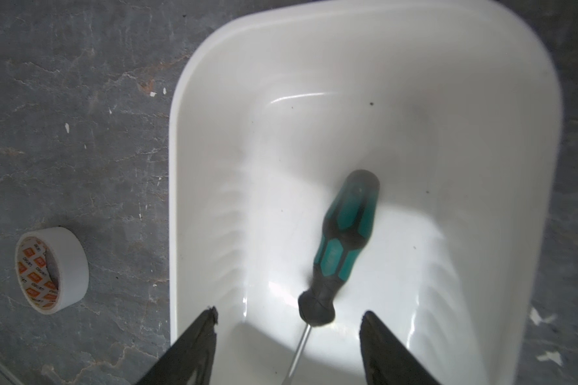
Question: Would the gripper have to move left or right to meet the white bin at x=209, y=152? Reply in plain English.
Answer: That's left.

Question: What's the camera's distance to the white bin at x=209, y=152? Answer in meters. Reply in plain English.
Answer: I'd say 0.133 m.

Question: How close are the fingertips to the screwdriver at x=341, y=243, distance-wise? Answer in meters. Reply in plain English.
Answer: Close to 0.051 m.

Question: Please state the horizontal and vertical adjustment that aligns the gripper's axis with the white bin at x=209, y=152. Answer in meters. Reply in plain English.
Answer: Move 0.053 m left and 0.050 m up.

